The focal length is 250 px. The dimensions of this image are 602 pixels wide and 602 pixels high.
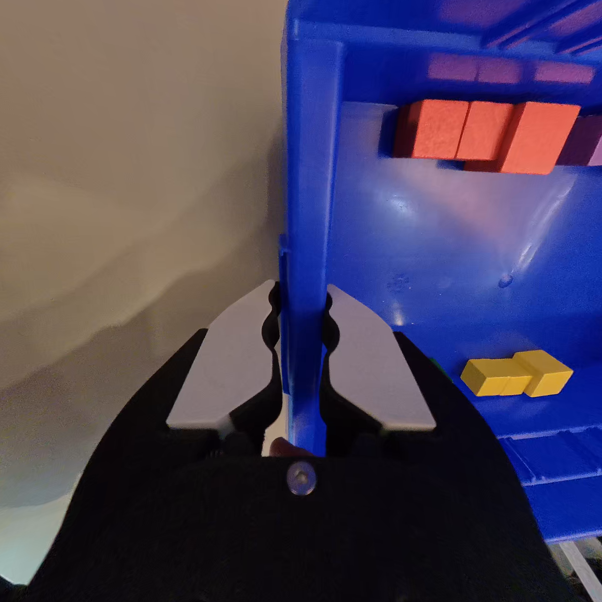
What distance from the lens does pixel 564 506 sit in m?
0.15

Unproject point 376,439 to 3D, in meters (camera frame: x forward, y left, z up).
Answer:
(0.060, -0.018, -0.033)

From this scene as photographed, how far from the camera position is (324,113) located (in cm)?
7.5

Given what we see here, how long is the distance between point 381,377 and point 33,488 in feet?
1.07

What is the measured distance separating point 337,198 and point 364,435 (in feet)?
0.37

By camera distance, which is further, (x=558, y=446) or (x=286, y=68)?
(x=558, y=446)

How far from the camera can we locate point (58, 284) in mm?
138

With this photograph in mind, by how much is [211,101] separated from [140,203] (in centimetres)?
5.7

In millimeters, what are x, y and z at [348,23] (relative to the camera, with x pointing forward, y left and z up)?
(66, -12, 72)

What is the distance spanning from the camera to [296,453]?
0.482ft

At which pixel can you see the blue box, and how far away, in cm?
(306, 163), 8.1 cm

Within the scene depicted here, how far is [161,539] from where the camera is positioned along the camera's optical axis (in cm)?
4.2

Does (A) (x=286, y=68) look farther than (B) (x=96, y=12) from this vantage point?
No

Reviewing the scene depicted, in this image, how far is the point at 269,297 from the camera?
0.11 meters

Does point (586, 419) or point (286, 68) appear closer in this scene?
point (286, 68)

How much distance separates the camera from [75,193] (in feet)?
0.39

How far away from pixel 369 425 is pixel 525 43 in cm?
12.0

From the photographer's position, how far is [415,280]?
0.16 m
